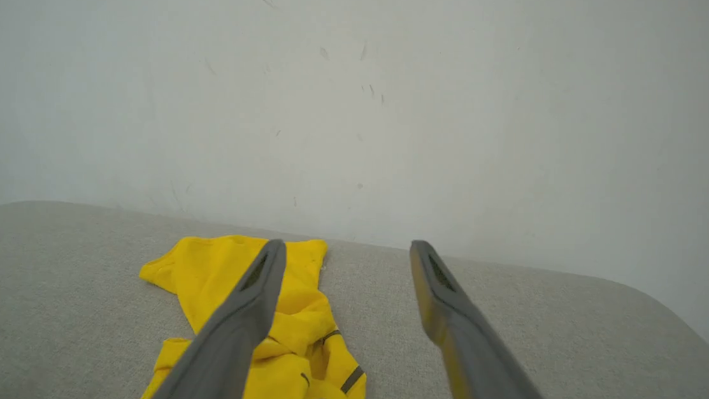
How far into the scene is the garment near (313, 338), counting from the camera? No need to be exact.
22 cm

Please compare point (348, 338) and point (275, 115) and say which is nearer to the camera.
point (348, 338)

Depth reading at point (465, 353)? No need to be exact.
7 cm

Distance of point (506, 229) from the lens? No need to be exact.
54 cm

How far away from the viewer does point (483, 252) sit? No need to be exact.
56 cm

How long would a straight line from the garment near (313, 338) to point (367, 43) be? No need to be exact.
43 cm

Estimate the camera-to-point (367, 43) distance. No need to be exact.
49 cm

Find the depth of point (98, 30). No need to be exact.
57 cm

